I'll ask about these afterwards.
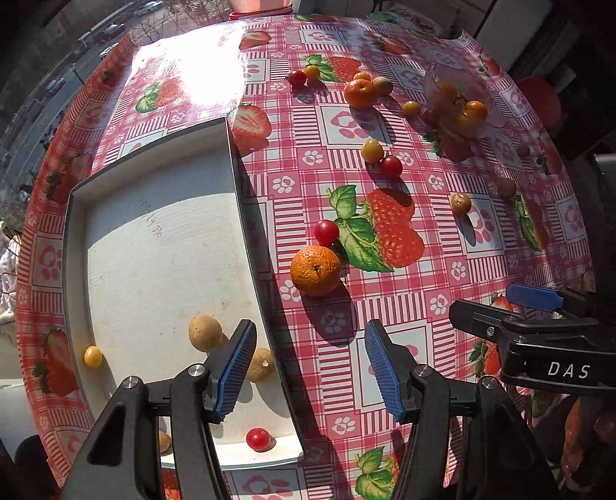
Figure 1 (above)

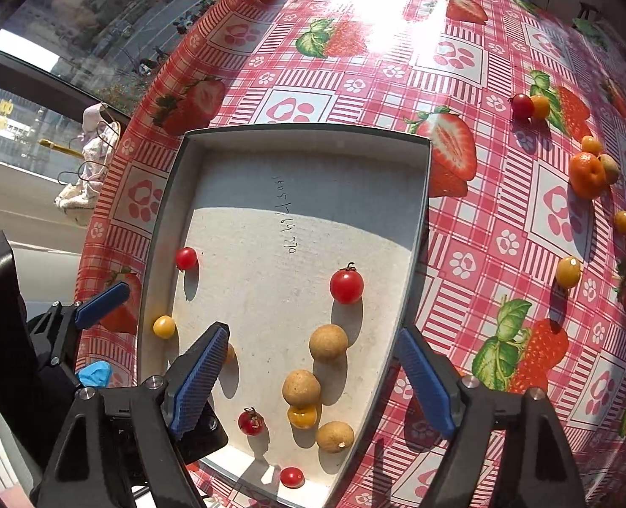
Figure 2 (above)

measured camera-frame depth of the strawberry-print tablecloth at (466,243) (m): 0.16
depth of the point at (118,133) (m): 0.50
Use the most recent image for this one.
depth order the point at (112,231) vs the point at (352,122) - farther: point at (112,231)
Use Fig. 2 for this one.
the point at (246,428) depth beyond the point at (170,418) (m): 0.11
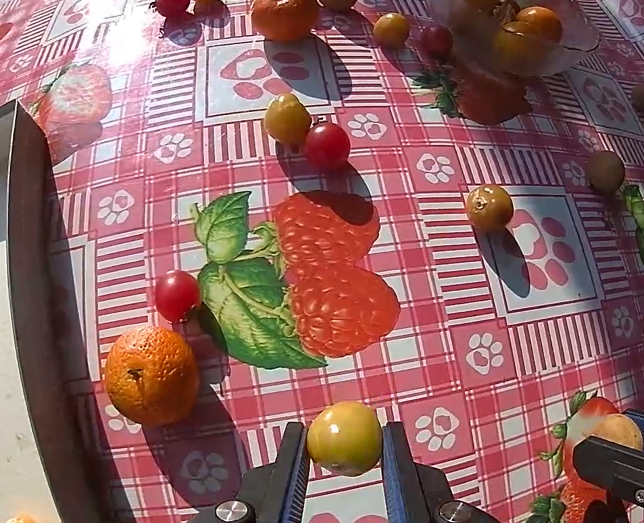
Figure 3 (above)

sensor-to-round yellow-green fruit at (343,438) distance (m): 0.10
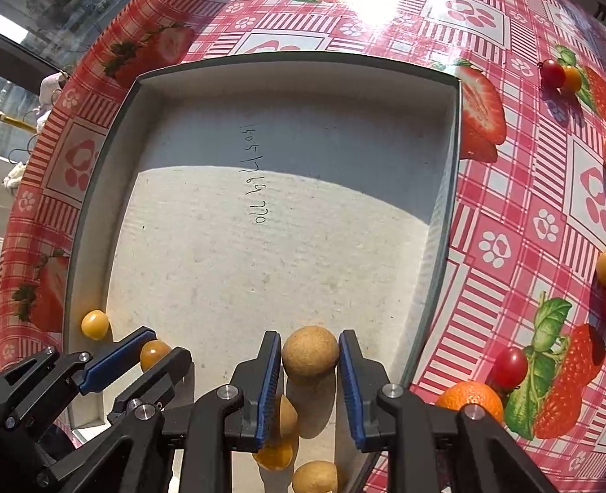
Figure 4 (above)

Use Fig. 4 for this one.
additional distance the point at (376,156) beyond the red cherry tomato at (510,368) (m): 0.04
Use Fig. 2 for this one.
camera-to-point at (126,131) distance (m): 0.19
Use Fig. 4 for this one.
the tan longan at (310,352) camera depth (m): 0.10
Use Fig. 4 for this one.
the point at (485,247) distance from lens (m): 0.12
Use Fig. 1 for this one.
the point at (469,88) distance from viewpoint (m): 0.22
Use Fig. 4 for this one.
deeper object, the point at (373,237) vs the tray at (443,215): point at (373,237)
